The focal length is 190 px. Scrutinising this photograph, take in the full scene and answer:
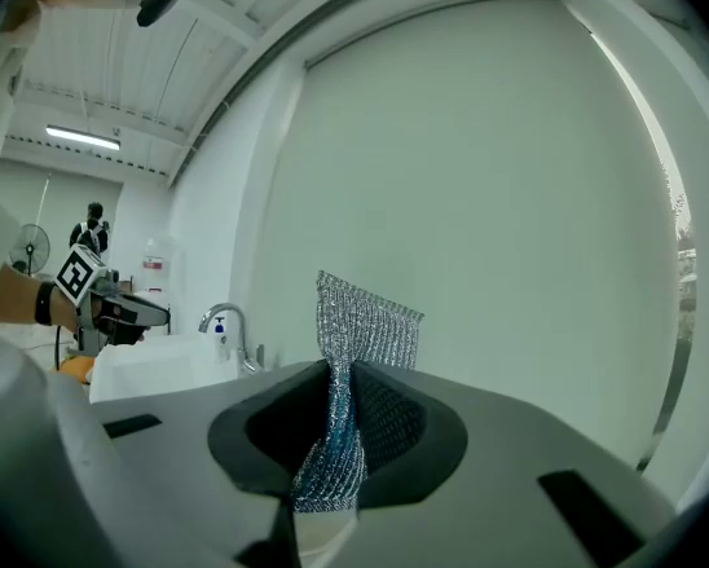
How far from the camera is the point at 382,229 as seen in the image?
51.6 cm

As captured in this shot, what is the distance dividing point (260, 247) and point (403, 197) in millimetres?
639

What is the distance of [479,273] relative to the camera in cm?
38.7

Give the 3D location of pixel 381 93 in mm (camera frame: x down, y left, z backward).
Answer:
(-698, -107, -534)

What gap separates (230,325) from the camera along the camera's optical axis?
2.158 feet

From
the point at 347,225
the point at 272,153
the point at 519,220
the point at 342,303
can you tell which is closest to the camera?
the point at 342,303

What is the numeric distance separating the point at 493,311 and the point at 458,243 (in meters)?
0.166

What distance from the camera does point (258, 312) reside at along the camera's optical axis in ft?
2.584

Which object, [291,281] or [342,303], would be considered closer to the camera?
[342,303]

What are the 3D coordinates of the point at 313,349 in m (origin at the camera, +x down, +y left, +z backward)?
(0.219, 0.133, -0.624)

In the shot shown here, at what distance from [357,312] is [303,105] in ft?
3.889

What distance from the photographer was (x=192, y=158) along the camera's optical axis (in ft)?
5.869

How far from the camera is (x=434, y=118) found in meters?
0.438

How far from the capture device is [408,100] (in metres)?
0.478

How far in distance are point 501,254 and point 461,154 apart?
0.271 metres

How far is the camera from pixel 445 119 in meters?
0.420

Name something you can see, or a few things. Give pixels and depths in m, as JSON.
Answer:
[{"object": "scrubber", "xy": [364, 322], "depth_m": 0.122}]

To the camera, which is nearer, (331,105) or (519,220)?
(519,220)
